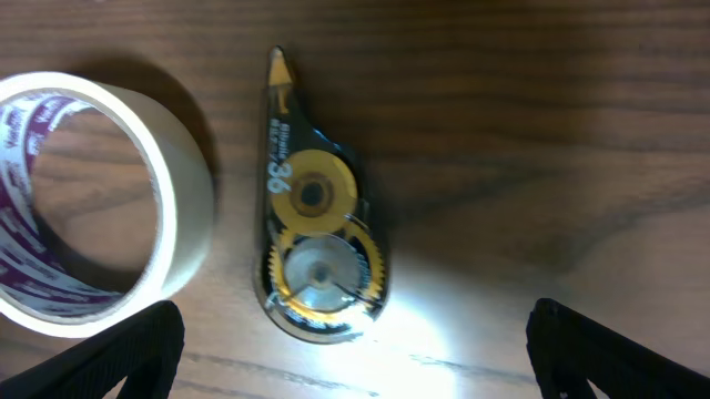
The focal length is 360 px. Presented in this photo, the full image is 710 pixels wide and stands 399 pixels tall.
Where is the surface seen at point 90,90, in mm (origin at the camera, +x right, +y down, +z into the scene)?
(-84, -35, 114)

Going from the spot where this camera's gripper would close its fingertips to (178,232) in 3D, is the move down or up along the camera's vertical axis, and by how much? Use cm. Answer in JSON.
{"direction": "up", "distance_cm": 2.4}

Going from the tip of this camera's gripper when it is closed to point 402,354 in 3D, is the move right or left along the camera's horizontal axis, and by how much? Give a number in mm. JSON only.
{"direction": "right", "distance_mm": 19}

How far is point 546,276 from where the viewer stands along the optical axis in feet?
0.402

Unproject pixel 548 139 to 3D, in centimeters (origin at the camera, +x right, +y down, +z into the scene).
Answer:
(6.5, -1.9, 11.8)

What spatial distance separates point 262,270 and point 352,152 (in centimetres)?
5.1

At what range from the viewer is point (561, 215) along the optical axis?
0.120 metres

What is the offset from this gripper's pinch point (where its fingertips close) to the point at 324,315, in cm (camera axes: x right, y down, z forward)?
(-0.9, 0.5, 2.6)

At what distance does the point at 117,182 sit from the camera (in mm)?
142

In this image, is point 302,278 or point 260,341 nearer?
point 302,278

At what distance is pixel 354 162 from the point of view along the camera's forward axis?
0.120 metres

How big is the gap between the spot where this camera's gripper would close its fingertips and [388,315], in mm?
40

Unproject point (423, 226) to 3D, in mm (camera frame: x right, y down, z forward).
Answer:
(25, 10, 127)

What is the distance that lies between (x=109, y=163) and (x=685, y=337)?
0.216m

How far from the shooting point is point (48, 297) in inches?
5.22

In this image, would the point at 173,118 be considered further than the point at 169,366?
Yes

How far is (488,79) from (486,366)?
101 mm

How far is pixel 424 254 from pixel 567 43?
0.273 feet

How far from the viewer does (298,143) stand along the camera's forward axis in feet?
0.384

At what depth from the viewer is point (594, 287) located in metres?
0.121

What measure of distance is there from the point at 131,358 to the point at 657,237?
15.4 centimetres

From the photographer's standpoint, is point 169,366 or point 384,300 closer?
point 169,366

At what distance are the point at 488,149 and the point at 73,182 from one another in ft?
0.531

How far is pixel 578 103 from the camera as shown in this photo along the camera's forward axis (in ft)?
0.381

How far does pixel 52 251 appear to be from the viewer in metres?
0.149
